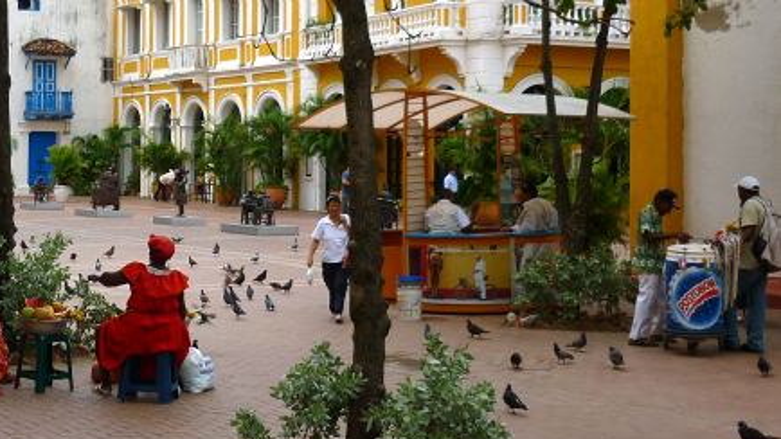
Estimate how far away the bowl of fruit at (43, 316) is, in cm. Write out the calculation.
Endpoints: (19, 316), (72, 316)
True size ≈ 39.4 cm
Size in the image = 72 - 19 = 53 px
Focal length ≈ 1330 px
Distance = focal length × true size / size in the image = 1330 × 39.4 / 53 = 988.7 cm
